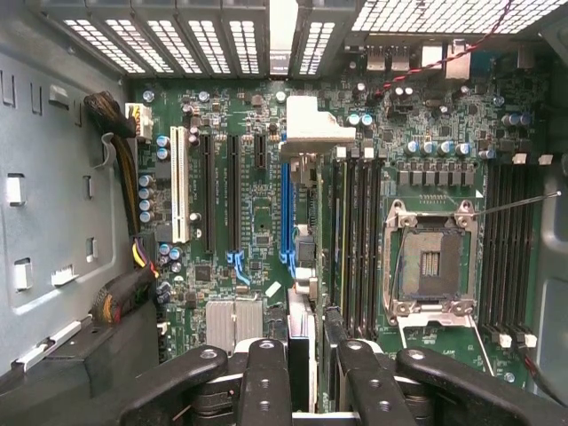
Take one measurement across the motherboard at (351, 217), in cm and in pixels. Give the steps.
Actual span ≈ 31.7 cm
Endpoints: (140, 205), (537, 228)
Span in the image = sqrt((537 - 140)^2 + (228 - 205)^2) = 398 px
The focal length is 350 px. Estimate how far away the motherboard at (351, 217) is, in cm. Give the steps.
Distance = focal length * actual span / span in the image = 350 * 31.7 / 398 = 27.9 cm
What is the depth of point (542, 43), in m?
0.24
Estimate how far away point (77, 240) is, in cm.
20.1
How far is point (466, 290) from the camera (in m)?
0.28
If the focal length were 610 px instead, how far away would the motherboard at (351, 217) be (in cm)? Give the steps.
Distance = focal length * actual span / span in the image = 610 * 31.7 / 398 = 48.6 cm
